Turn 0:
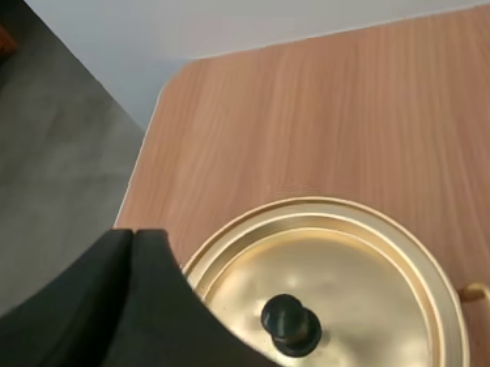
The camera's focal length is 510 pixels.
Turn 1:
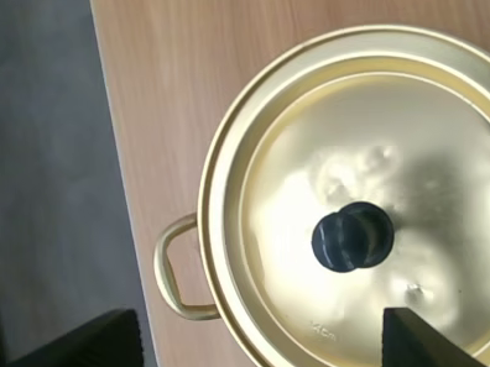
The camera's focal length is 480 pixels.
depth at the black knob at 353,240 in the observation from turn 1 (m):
0.18
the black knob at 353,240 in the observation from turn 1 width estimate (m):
0.03
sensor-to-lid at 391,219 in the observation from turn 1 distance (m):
0.20
